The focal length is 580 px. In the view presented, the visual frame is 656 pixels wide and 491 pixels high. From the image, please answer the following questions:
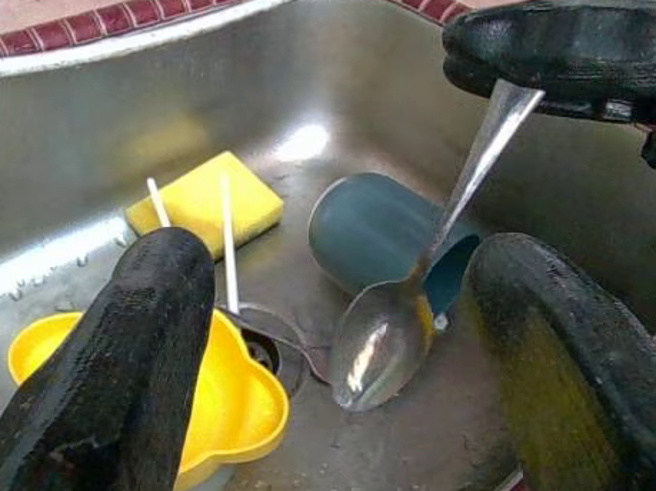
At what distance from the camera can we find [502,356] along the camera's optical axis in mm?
94

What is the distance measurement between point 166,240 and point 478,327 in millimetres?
57

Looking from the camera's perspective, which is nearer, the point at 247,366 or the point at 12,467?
the point at 12,467

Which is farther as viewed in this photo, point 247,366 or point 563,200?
point 563,200

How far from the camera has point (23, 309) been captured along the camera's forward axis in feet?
1.203

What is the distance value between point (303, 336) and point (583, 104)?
0.798 feet

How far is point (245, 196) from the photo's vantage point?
0.429 m

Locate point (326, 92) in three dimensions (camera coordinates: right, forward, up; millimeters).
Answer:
(-1, 450, 121)

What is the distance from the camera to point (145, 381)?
0.216ft

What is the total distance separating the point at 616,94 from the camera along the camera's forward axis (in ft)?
0.609

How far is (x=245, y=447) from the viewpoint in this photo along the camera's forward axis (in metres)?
0.274

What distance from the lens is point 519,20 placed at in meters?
0.189

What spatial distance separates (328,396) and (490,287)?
0.279 metres

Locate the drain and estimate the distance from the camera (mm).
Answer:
(267, 346), 381 mm

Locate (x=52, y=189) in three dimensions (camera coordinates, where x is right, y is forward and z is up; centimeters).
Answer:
(-17.8, 36.3, 3.7)

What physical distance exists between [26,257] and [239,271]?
14.2 centimetres

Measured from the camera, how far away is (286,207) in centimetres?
45.2

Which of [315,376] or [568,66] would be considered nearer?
[568,66]
